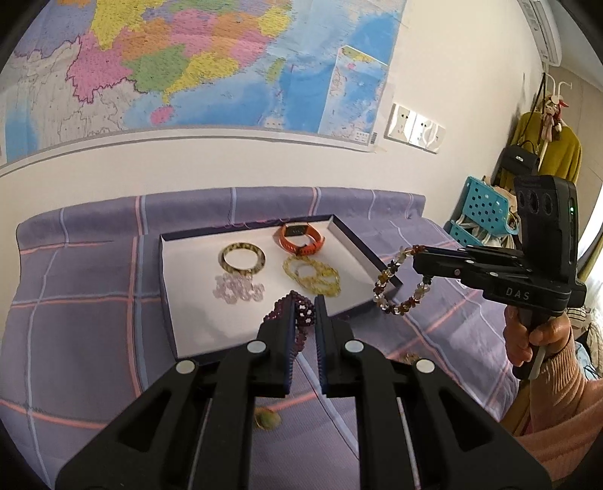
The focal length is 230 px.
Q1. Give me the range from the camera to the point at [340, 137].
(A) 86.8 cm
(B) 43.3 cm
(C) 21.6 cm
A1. B

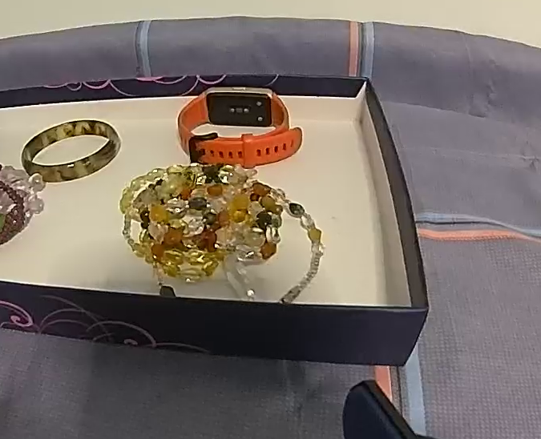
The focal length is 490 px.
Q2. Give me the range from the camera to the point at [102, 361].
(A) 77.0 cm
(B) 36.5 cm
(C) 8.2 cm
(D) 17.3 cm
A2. D

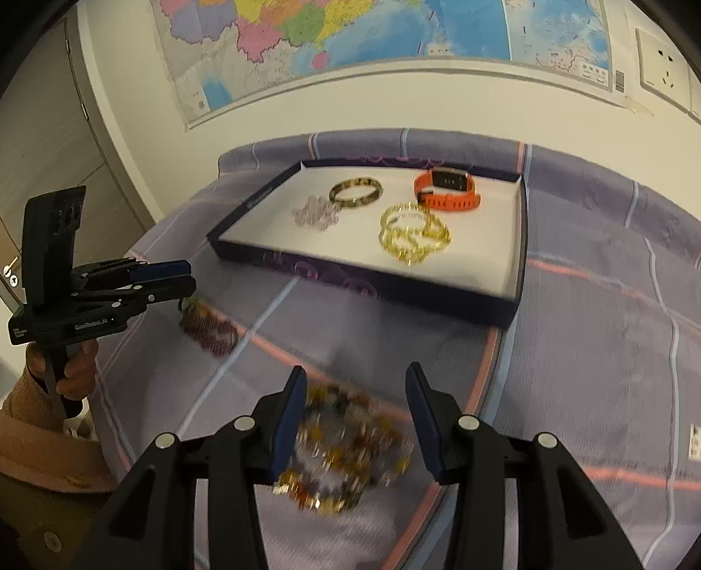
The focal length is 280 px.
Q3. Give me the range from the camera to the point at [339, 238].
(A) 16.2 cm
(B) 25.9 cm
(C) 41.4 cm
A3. B

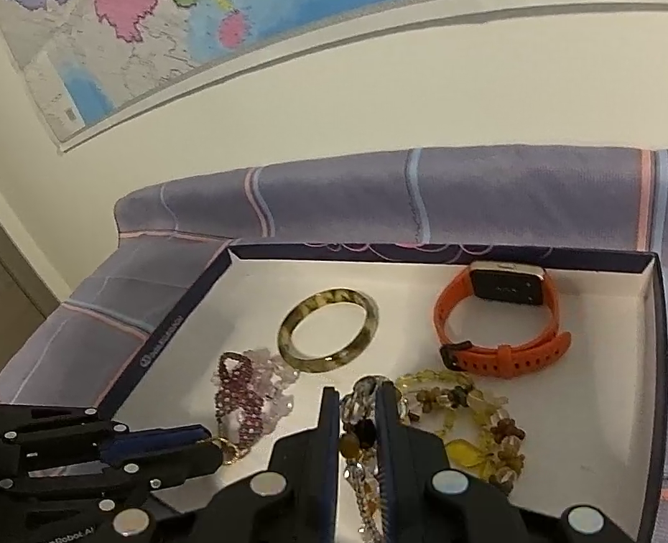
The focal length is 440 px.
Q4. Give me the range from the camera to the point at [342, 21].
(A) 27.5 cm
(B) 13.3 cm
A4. A

